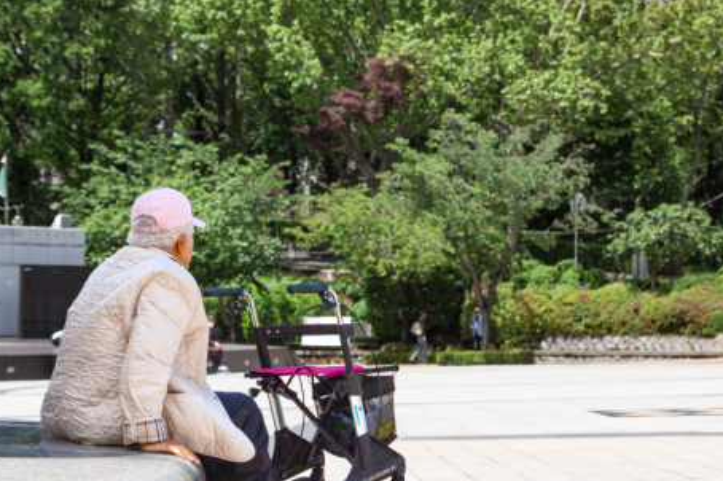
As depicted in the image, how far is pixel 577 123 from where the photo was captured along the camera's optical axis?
3268cm

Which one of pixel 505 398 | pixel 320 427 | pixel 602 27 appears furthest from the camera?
pixel 602 27

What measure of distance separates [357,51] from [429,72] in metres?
4.53

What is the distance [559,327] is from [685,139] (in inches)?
620

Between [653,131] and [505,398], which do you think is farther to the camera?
[653,131]

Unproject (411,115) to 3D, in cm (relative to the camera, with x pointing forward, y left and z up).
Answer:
(3404, -161, 401)

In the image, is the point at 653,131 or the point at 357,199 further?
the point at 653,131

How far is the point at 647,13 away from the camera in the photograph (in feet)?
111

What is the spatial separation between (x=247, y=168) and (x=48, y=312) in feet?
31.5

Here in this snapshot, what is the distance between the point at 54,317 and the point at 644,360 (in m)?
15.0

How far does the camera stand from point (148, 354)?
4.14 m

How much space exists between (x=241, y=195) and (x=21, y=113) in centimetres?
864

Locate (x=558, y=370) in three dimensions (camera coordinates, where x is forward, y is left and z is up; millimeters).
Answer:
(21103, -3909, -2579)

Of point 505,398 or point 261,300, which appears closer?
point 505,398

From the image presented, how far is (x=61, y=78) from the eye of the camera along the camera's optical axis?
111 ft

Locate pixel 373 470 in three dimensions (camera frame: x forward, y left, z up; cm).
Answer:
(510, -6, -110)

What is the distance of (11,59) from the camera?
3195 centimetres

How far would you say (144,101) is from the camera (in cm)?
3754

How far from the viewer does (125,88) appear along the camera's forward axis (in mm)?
38018

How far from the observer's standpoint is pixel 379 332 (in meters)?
30.9

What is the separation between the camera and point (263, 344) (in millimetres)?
5221

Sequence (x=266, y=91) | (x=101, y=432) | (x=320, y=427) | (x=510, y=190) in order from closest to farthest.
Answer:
1. (x=101, y=432)
2. (x=320, y=427)
3. (x=510, y=190)
4. (x=266, y=91)

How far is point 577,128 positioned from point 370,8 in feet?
25.8
